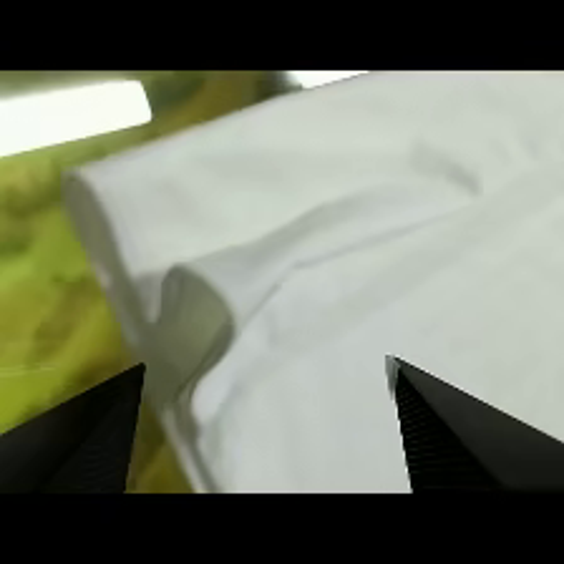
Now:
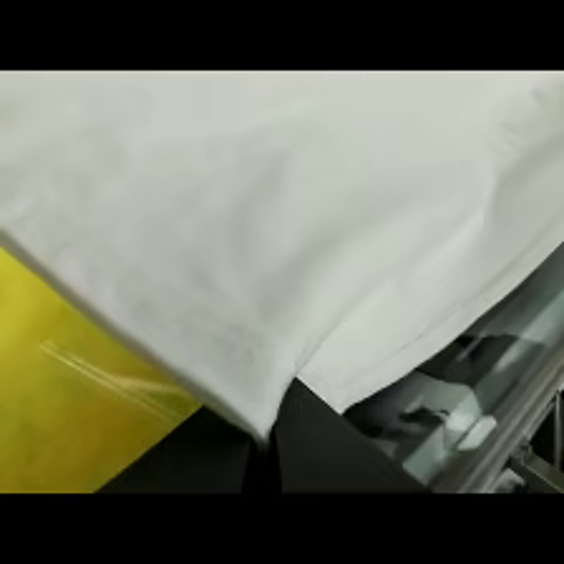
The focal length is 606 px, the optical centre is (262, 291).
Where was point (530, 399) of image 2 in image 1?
out of view
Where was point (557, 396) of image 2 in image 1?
out of view
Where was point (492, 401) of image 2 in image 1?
out of view
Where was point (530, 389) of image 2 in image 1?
out of view
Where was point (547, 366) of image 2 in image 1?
out of view
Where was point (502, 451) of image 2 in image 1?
out of view
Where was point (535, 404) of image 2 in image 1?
out of view
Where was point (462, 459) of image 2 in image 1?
out of view
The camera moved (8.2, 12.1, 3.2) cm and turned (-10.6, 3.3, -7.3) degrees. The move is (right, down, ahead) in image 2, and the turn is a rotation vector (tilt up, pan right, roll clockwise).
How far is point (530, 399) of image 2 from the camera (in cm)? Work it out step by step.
Match in image 1: out of view, so can't triangulate
Depth by eye ~ 66.8 cm
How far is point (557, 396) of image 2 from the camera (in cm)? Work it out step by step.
Match in image 1: out of view, so can't triangulate
Depth by eye ~ 71.8 cm
